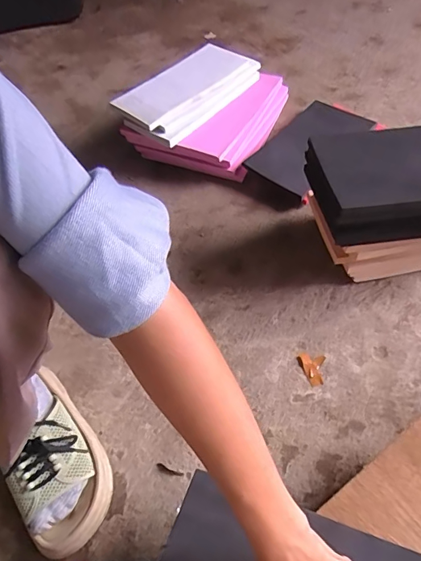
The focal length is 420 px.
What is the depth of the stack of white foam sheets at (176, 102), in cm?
84.3
